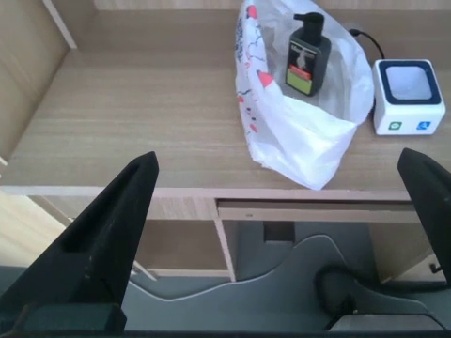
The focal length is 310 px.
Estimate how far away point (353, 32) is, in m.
0.636
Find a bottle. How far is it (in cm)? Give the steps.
Pixel: (309, 51)
Endpoints: (288, 51), (328, 56)
Apparent size = √((328 − 288)² + (56 − 51)²) = 40 px
True size ≈ 6.4 cm
Distance = focal length × true size / apparent size = 310 × 6.4 / 40 = 49.6 cm
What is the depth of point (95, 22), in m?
0.667
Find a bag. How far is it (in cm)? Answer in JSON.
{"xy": [299, 127], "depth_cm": 37.4}
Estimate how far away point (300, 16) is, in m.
0.450
